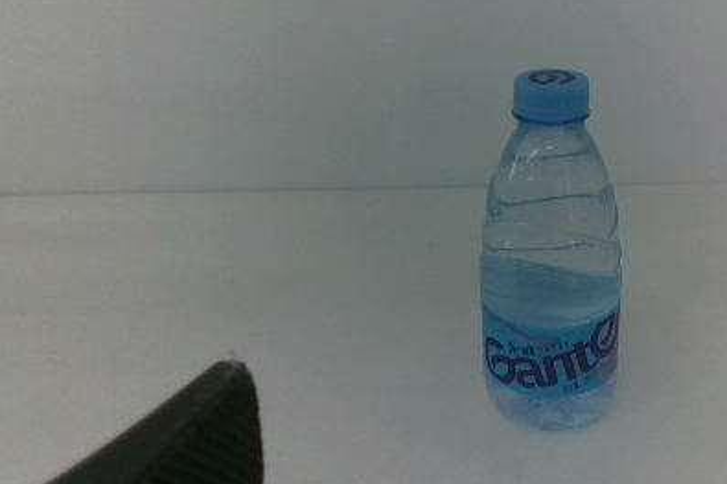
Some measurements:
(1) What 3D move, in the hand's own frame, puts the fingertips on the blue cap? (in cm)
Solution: Right: 2.6 cm, then up: 0.1 cm, then forward: 23.1 cm
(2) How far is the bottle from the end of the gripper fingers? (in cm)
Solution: Approx. 23.7 cm
